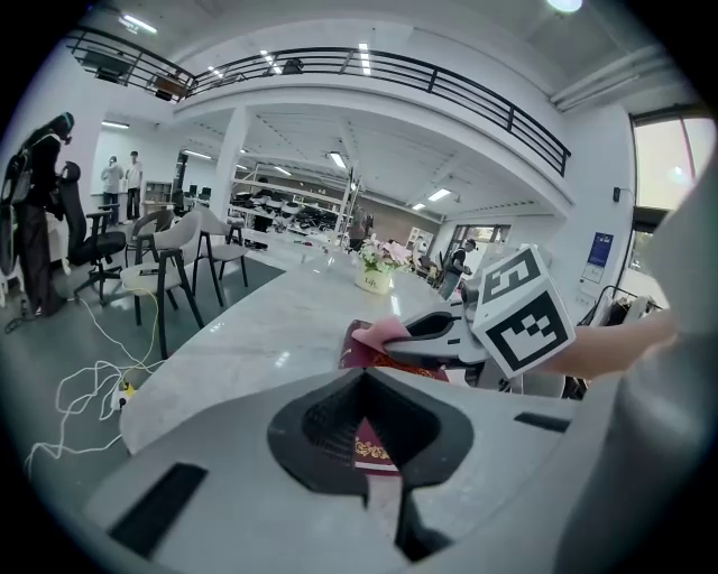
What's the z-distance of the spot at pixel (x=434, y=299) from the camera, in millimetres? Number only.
750
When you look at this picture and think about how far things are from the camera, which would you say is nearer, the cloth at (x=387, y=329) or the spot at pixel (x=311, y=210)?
cloth at (x=387, y=329)
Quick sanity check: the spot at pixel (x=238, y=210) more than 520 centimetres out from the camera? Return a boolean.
False
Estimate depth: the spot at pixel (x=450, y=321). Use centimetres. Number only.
18.1
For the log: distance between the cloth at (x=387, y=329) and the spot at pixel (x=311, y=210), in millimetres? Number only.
2500
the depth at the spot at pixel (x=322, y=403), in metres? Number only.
0.063
